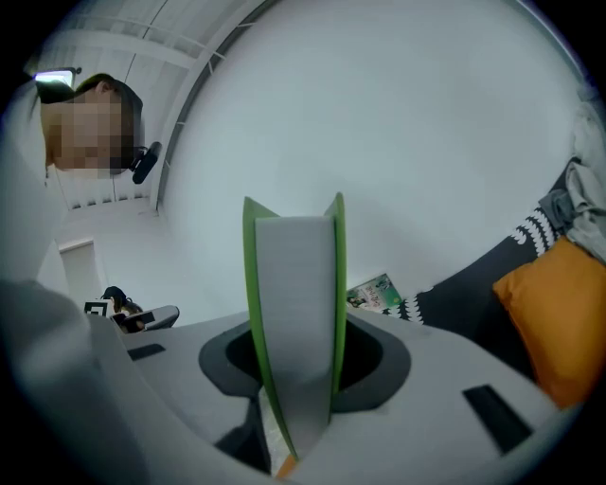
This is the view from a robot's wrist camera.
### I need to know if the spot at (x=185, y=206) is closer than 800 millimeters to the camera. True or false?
false

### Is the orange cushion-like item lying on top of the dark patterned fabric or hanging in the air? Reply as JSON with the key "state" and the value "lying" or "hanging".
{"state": "lying"}

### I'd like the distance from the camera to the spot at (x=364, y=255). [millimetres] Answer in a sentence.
I'd estimate 505 millimeters.

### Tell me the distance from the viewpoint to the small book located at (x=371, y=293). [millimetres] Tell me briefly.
Depth: 495 millimeters.

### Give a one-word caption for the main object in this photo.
Book

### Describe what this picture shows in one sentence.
A fisheye view from a gripper shows a thick book with a green cover held between its jaws, with a white wall behind, a person wearing a cap at the upper left, and an orange cushion-like item on dark patterned fabric at the right.

